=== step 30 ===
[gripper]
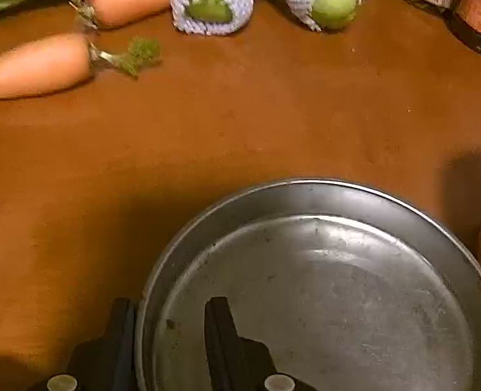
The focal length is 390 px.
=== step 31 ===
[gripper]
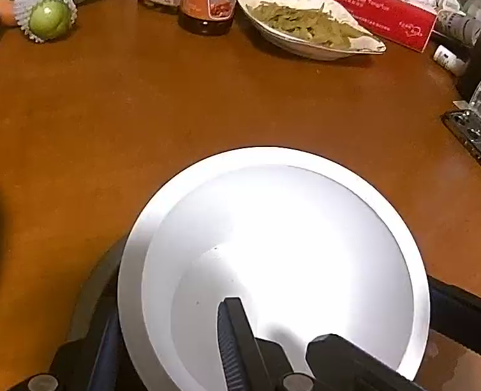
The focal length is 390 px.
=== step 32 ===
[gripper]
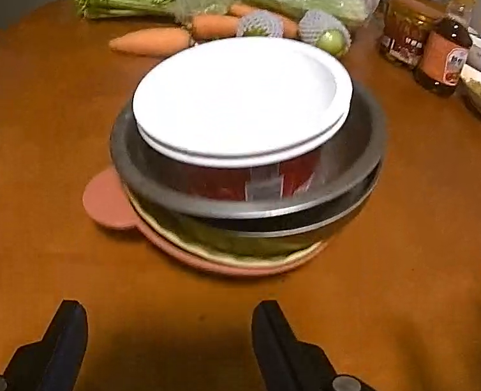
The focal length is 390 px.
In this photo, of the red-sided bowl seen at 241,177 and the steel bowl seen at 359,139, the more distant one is the steel bowl.
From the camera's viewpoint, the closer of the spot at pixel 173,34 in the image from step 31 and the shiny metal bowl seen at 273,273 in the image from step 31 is the shiny metal bowl seen at 273,273 in the image from step 31.
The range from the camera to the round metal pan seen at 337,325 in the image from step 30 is 143 millimeters.
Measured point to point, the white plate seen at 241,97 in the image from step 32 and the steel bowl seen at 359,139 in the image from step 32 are 61 millimeters apart.
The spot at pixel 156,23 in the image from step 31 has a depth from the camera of 409 millimeters.
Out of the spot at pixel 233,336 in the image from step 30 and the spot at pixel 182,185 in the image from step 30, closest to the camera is the spot at pixel 233,336 in the image from step 30.
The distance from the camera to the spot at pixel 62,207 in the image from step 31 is 220 millimeters.
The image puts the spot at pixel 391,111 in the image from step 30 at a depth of 231 millimeters.
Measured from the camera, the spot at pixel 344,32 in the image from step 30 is 279 millimeters away.
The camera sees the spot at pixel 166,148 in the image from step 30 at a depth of 194 millimeters.
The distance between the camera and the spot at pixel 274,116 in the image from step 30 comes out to 215 millimeters.
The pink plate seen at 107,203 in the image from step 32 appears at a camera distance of 199 millimeters.
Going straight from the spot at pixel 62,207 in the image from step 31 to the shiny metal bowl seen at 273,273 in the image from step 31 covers 136 millimeters.
